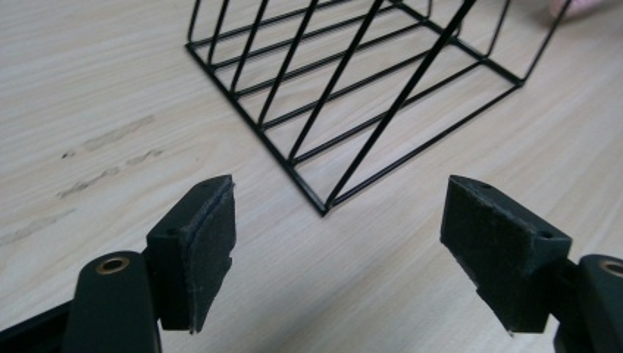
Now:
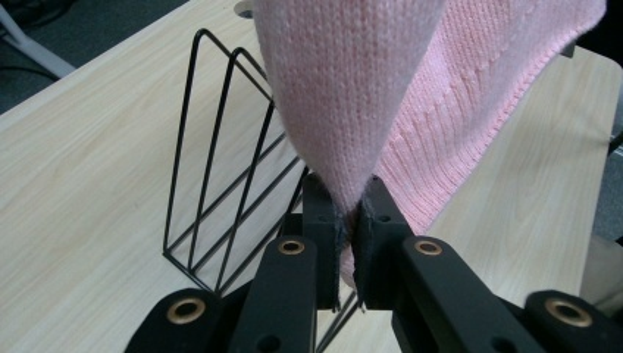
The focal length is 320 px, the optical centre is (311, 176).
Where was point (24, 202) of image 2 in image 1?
out of view
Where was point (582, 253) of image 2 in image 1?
out of view
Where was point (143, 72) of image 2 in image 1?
out of view
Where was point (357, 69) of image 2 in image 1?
out of view
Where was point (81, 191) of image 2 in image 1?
out of view
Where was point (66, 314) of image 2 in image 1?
[49, 69]
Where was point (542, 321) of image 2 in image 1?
on the gripper
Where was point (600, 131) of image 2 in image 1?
out of view
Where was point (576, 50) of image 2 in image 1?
out of view
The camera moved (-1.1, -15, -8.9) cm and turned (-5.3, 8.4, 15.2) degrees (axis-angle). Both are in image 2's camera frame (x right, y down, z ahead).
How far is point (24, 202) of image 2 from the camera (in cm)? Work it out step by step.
Match in image 1: out of view, so can't triangulate
Depth ≈ 31.0 cm
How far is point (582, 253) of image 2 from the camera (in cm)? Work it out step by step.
Match in image 1: out of view, so can't triangulate
Depth ≈ 31.9 cm
